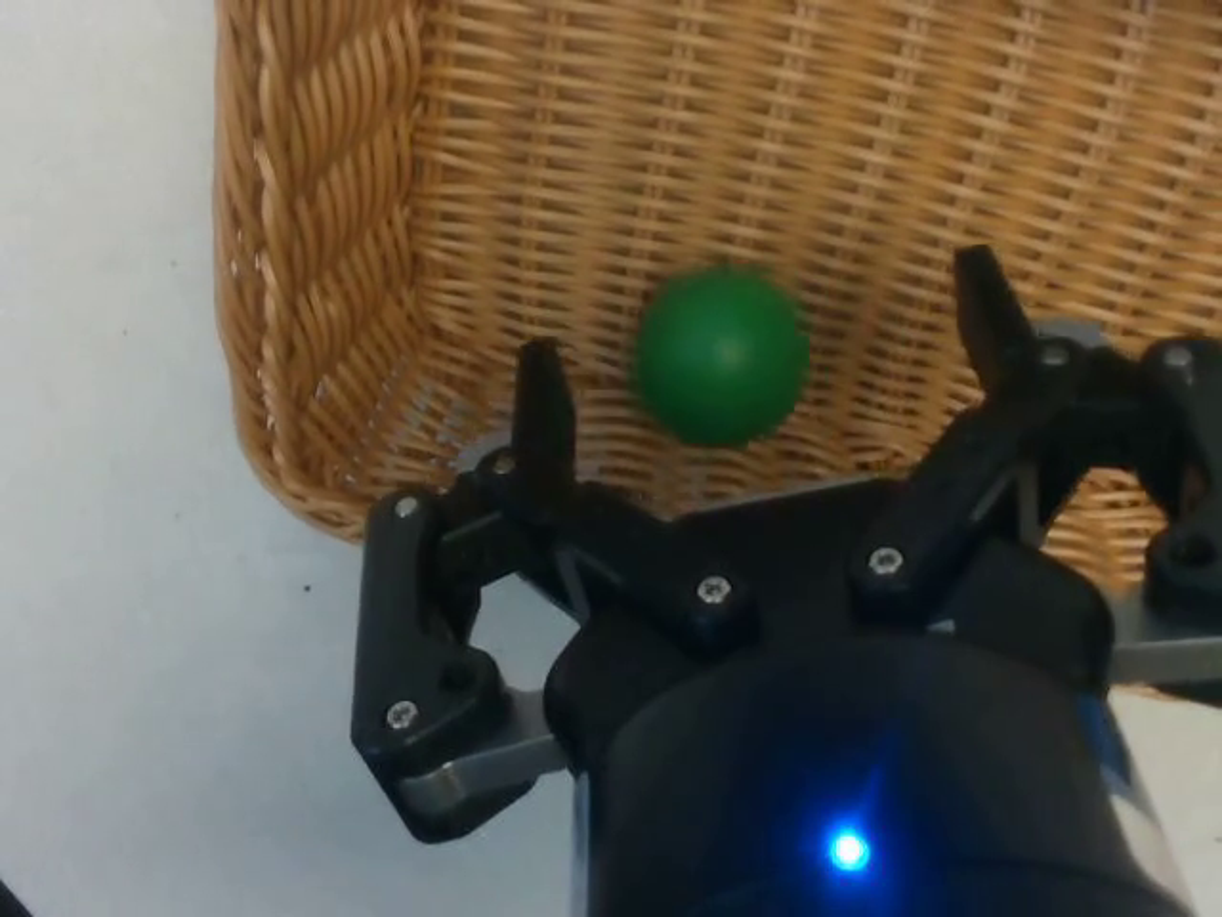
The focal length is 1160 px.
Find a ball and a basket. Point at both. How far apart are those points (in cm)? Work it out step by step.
Ball: at (716, 358), depth ≈ 27.9 cm
Basket: at (314, 287), depth ≈ 26.8 cm
Offset in the image plane ≈ 9.5 cm
Depth offset = 27.9 − 26.8 = 1.1 cm
Distance = √(offset in the image plane² + depth offset²) = √(9.5² + 1.1²) = 9.6 cm
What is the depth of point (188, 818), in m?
0.44
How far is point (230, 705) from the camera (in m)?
0.41
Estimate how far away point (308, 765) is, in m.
0.42
